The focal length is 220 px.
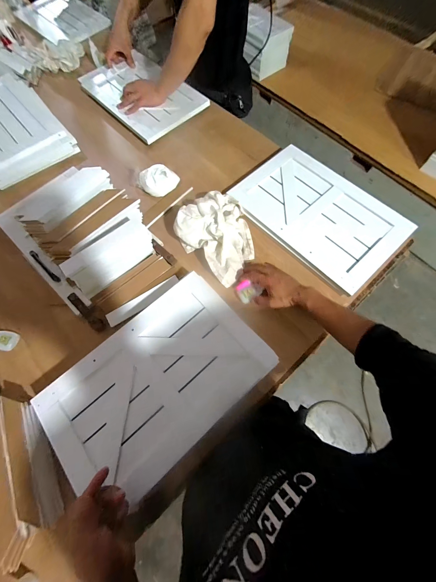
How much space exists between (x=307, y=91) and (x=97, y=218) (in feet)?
6.211

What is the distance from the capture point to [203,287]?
1.694ft

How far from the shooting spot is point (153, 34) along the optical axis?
1.153m

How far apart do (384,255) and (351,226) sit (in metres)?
0.107

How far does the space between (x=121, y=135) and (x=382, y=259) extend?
0.869 metres

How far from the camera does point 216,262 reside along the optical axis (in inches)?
22.04

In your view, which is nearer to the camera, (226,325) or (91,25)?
(226,325)

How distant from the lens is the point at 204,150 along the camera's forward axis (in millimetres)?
720

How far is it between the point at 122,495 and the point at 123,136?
93.3 cm

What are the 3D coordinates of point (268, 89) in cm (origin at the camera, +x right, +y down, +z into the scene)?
(38.0, -151.8, 167.8)

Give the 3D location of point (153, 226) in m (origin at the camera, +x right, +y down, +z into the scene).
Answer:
(-0.181, -0.183, 0.628)

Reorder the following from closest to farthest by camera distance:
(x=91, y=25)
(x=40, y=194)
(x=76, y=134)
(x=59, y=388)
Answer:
(x=59, y=388), (x=40, y=194), (x=76, y=134), (x=91, y=25)

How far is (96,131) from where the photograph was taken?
2.486 ft

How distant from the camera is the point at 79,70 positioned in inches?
35.47

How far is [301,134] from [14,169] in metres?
1.740

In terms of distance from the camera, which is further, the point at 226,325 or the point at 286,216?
the point at 286,216

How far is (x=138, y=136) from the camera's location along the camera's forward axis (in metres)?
0.732

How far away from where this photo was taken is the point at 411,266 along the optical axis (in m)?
1.531

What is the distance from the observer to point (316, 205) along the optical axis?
0.601m

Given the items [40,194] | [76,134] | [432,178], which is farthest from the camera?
[432,178]

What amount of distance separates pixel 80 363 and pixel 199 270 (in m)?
0.330

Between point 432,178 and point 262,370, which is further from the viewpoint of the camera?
point 432,178

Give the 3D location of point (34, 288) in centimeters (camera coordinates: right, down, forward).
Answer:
(-45.3, -0.7, 55.1)
